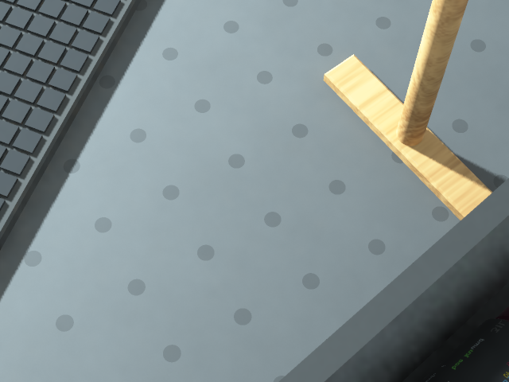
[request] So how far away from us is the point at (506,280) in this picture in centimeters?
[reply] Close to 68.2 cm.
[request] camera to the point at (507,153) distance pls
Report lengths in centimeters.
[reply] It's 75.1 cm away.
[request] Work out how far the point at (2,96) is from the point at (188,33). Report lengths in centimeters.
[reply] Straight line: 15.4 cm.
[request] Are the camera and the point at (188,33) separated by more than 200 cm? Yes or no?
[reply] No
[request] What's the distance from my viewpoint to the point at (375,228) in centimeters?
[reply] Approximately 72.1 cm.
